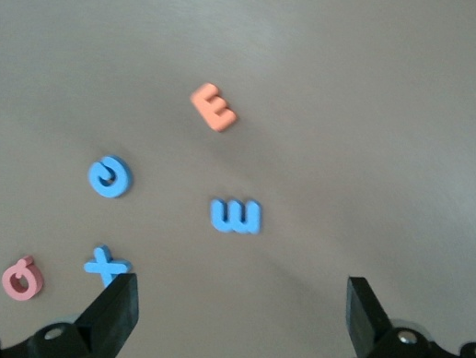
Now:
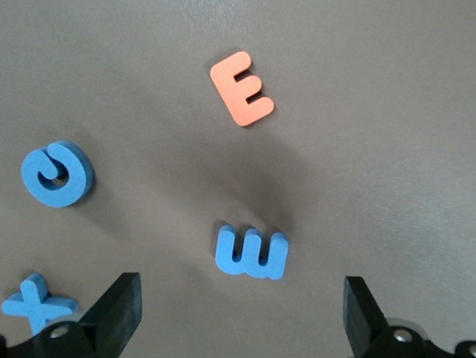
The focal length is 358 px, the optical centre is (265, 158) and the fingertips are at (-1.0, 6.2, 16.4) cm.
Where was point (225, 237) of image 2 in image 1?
[216, 206]
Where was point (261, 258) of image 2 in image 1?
[243, 219]
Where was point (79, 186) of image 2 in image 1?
[124, 183]
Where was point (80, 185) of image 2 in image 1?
[124, 182]
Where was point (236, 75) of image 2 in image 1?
[207, 98]
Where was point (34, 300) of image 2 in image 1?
[103, 261]
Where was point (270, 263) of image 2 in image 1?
[249, 222]
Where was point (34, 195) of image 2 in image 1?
[97, 190]
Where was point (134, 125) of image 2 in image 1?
[153, 139]
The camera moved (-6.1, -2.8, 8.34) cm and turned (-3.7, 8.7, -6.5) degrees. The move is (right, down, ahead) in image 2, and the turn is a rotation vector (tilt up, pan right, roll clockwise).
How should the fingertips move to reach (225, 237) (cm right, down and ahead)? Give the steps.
Match in image 1: (216, 206)
Lens distortion: small
With the camera's turn undone = (216, 206) rotated by (3.7, -8.7, 6.5) degrees = (156, 175)
Disparity in x = 156 − 225 = -69 px
Pixels from centre = 156 − 265 = -109 px
Depth = (focal length × move right − pixels from centre × move ahead) / disparity = (358 × (-6.1) − (-109) × 8.34) / (-69) = (-2183.8 − (-909.06)) / (-69) = -1274.74 / (-69) = 18.5 cm
Right of the camera = (x − centre x) × depth / focal length = (225 − 265) × 18.5 / 358 = -2.1 cm
Down from the camera = (y − centre y) × depth / focal length = (237 − 158) × 18.5 / 358 = 4.1 cm
Offset = (right, down, depth) − fingertips = (-2.1, 4.1, 18.5) − (-1.0, 6.2, 16.4) = (-1.1, -2.1, 2.1) cm
Would the fingertips close on that exact spot? no
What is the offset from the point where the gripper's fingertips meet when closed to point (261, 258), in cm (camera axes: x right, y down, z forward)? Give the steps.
Match in image 1: (243, 219)
Lens distortion: small
With the camera's turn undone = (243, 219) rotated by (3.7, -8.7, 6.5) degrees = (182, 191)
Disparity in x = 182 − 261 = -79 px
Pixels from centre = 182 − 265 = -83 px
Depth = (focal length × move right − pixels from centre × move ahead) / disparity = (358 × (-6.1) − (-83) × 8.34) / (-79) = (-2183.8 − (-692.22)) / (-79) = -1491.58 / (-79) = 18.9 cm
Right of the camera = (x − centre x) × depth / focal length = (261 − 265) × 18.9 / 358 = -0.2 cm
Down from the camera = (y − centre y) × depth / focal length = (258 − 158) × 18.9 / 358 = 5.3 cm
Offset = (right, down, depth) − fingertips = (-0.2, 5.3, 18.9) − (-1.0, 6.2, 16.4) = (0.8, -0.9, 2.5) cm
Would the fingertips close on that exact spot? no
